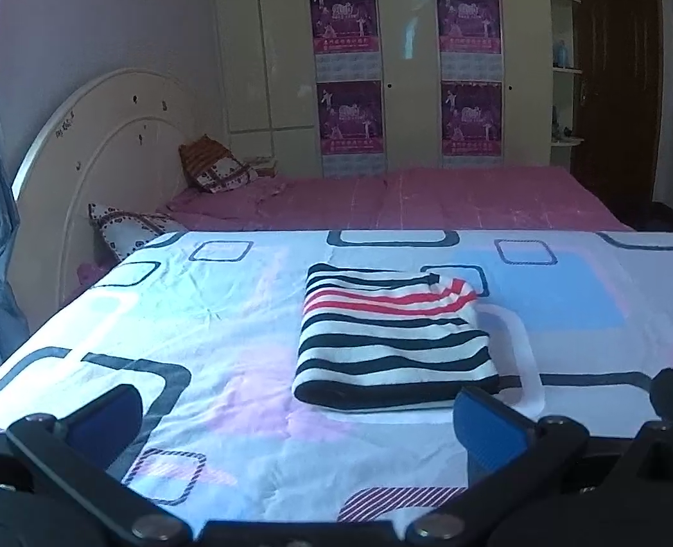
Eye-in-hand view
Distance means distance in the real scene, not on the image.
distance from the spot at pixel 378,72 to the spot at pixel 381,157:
51.9 centimetres
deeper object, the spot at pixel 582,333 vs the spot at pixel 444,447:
the spot at pixel 582,333
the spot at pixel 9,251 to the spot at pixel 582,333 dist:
117.7 centimetres
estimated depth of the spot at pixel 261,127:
280.7 centimetres
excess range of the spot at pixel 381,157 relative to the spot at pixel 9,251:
189.8 centimetres
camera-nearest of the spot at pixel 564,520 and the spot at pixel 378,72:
the spot at pixel 564,520
